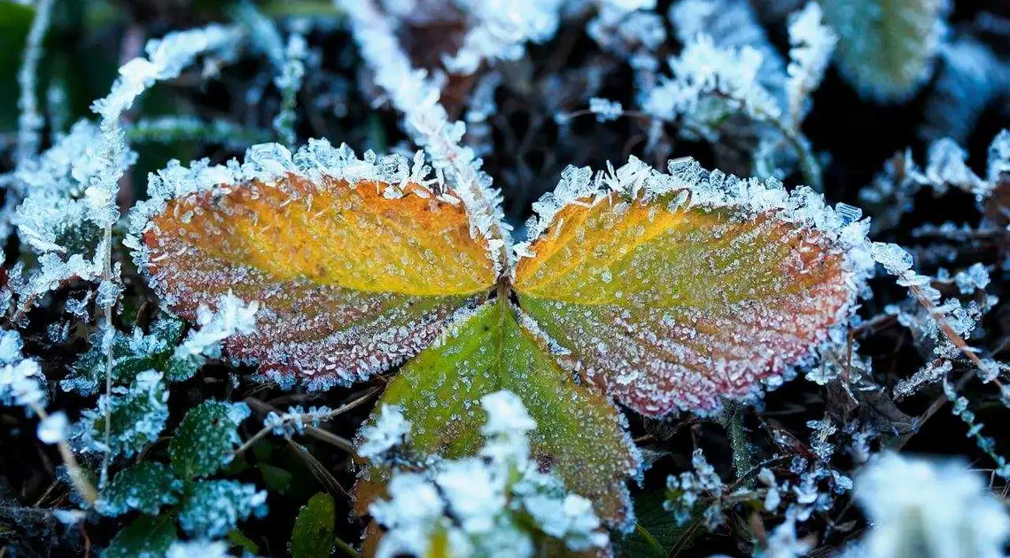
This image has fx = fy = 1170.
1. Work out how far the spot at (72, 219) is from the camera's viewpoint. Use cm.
11.4 cm
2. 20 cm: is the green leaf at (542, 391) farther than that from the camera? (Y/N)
N
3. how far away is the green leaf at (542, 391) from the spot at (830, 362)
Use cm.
2.7 cm
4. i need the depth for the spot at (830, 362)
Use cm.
10.9 cm
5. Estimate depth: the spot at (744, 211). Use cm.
10.4 cm
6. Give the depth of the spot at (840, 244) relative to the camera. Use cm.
10.4 cm
